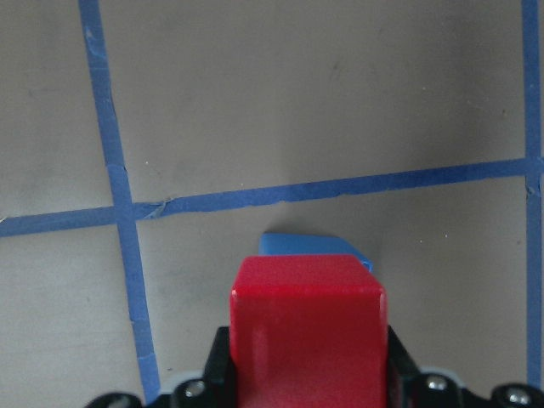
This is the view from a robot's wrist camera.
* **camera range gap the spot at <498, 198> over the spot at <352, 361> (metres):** 0.11
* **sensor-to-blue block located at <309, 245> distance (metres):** 0.22
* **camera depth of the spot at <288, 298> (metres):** 0.12
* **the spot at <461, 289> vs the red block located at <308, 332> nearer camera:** red block located at <308, 332>
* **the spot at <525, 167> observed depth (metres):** 0.23
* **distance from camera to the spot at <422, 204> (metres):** 0.23
